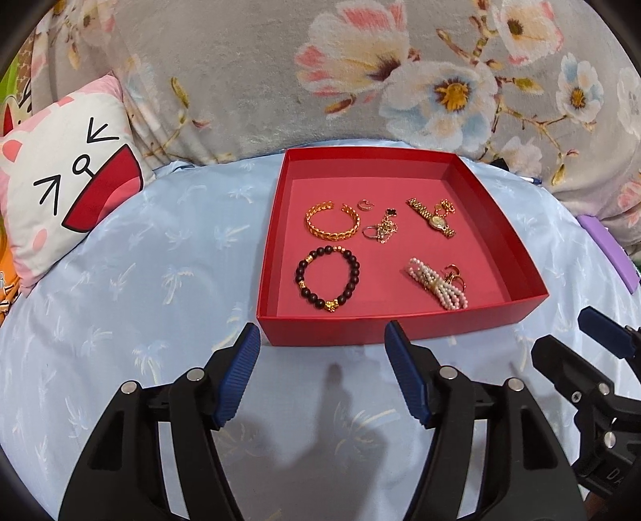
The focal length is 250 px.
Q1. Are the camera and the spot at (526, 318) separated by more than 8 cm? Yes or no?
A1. Yes

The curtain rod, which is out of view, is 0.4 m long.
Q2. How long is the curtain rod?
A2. 0.4 m

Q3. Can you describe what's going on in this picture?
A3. A red open tray holding several pieces of jewellery sits on a pale blue patterned sheet. Behind it is a grey fabric printed with large flowers, and a pillow with a laughing cartoon face lies to the left. Black gripper fingers with blue pads reach in from the bottom and right edges.

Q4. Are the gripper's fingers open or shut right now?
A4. The gripper is open.

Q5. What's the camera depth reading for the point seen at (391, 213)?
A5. 27.9 cm

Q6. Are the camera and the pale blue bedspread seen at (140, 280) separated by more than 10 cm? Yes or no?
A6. Yes

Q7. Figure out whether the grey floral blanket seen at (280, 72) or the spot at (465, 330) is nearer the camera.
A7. The spot at (465, 330)

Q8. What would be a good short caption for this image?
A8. Jewellery in a red tray on a bed

